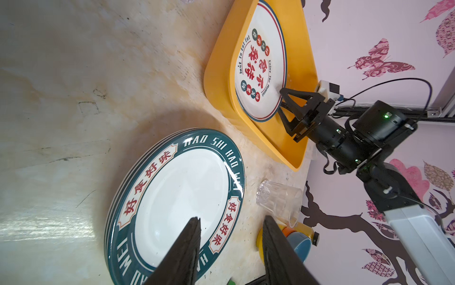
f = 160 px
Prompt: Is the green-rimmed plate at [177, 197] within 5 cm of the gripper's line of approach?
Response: nope

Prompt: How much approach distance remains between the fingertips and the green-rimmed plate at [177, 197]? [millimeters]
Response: about 95 mm

